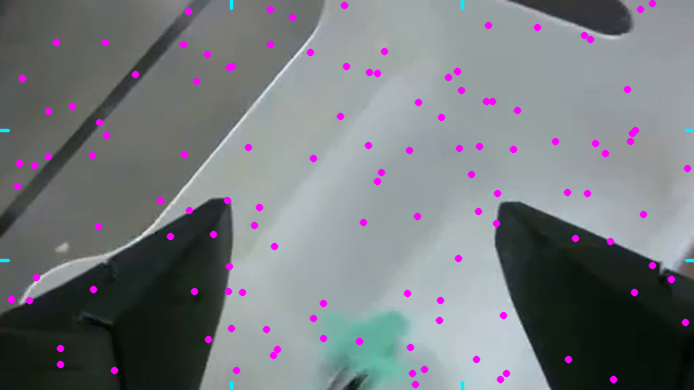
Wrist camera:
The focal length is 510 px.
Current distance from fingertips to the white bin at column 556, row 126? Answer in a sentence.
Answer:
The separation between the fingertips and the white bin at column 556, row 126 measures 11.5 cm.
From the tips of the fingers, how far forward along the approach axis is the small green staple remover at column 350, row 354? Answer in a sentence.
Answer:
In the gripper's forward direction, the gap from the tips to the small green staple remover at column 350, row 354 measures 5.3 cm.
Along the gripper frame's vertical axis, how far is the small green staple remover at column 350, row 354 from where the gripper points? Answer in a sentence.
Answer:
Seen from the wrist camera, the small green staple remover at column 350, row 354 sits off the gripper axis vertically, at 8.0 cm down.
